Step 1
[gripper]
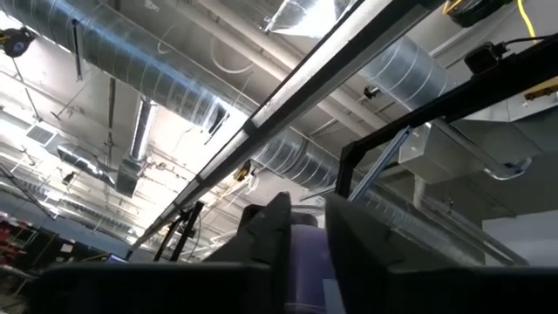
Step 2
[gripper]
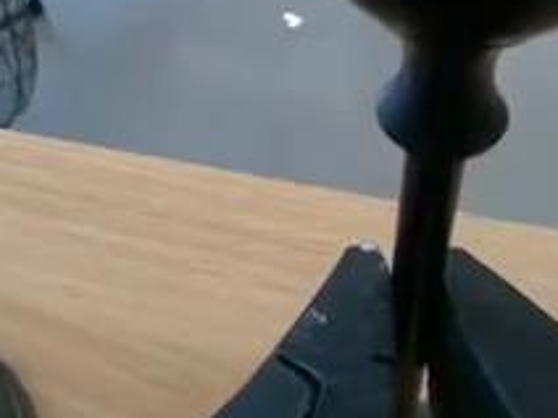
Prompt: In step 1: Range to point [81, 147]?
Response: 4.55 m.

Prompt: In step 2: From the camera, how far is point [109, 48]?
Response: 1.68 m.

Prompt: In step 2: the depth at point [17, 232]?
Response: 0.22 m.

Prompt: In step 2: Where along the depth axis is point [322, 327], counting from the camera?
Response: 0.08 m.

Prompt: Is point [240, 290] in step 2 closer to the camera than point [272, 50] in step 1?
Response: Yes.

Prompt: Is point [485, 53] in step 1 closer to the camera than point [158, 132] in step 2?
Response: Yes.

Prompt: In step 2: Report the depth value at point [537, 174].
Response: 1.44 m.

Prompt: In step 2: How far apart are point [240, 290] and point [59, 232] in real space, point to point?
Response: 0.05 m.

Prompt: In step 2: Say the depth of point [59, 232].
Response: 0.22 m.

